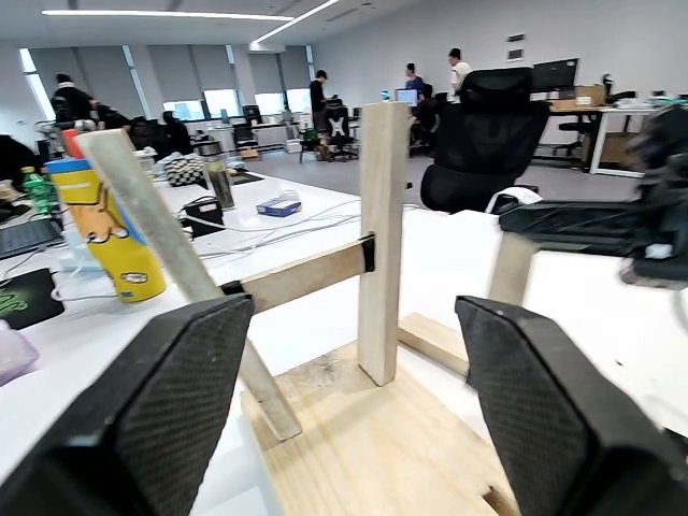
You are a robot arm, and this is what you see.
camera-to-pixel 204,433 distance (m): 0.071
pixel 380,399 camera range (m): 0.266
pixel 83,280 ↔ pixel 380,399 distance (m): 0.611
estimated 3D distance, pixel 173,395 to pixel 204,433 (m): 0.016
pixel 624,373-pixel 327,497 closer to camera: pixel 327,497
nearer to lens (pixel 173,338 / pixel 83,280): pixel 173,338
measured depth of pixel 173,395 (m): 0.060
